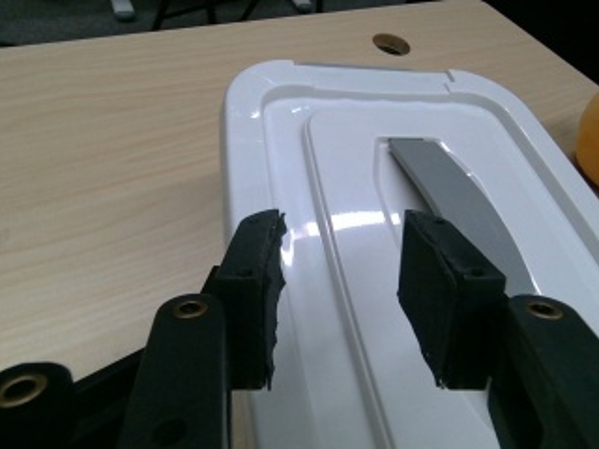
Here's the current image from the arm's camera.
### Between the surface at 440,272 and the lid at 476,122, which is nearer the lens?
surface at 440,272

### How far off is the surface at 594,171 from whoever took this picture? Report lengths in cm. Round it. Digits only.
38

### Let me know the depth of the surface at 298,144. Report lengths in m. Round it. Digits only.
0.19

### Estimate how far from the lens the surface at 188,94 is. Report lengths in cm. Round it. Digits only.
39

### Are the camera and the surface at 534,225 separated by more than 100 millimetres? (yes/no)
Yes.

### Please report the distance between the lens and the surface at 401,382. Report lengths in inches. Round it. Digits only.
5

